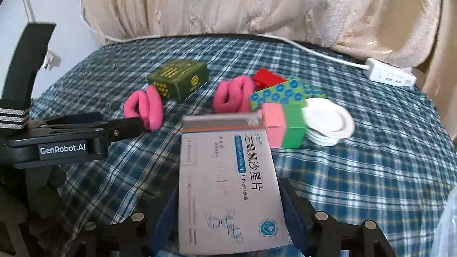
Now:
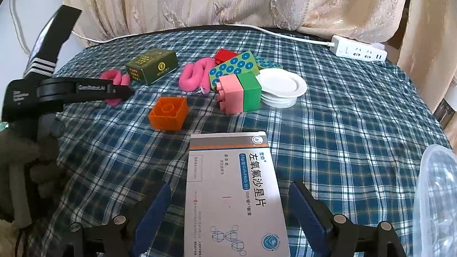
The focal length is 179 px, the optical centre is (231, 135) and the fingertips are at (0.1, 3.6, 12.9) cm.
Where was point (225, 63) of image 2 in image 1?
[270, 89]
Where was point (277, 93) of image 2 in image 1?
[324, 131]
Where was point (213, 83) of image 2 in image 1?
[253, 111]
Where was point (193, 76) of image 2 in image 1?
[231, 100]
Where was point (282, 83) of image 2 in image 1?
[328, 119]
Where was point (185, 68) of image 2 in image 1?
[219, 86]
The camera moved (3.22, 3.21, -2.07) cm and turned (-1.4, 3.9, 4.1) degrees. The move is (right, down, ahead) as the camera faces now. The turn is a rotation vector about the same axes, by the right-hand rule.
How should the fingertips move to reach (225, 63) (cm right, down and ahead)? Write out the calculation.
In image 1: (270, 89)
Lens distortion: small
Corrected for the turn = (270, 89) rotated by (1.4, -3.9, -4.1) degrees = (254, 83)
Parallax in x = 254 - 225 = 29 px
Pixels from centre = 254 - 231 = 23 px
Depth = (focal length · move right - pixels from centre · move ahead) / parallax = (179 · 3.22 - 23 · (-2.07)) / 29 = (576.38 - (-47.61)) / 29 = 623.99 / 29 = 21.5 cm
Right of the camera ≈ -0.7 cm
Down from the camera ≈ -9.1 cm
Offset = (right, down, depth) - fingertips = (-0.7, -9.1, 21.5) - (0.1, 3.6, 12.9) = (-0.8, -12.7, 8.6) cm
Would the fingertips close on that exact spot? no
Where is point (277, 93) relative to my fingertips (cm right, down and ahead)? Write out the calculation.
In image 1: (324, 131)
Lens distortion: too large to triangulate
Depth ≈ 18.5 cm
Right of the camera ≈ 5.0 cm
Down from the camera ≈ -4.5 cm
Offset = (right, down, depth) - fingertips = (5.0, -4.5, 18.5) - (0.1, 3.6, 12.9) = (4.9, -8.1, 5.6) cm
Would the fingertips close on that exact spot? no
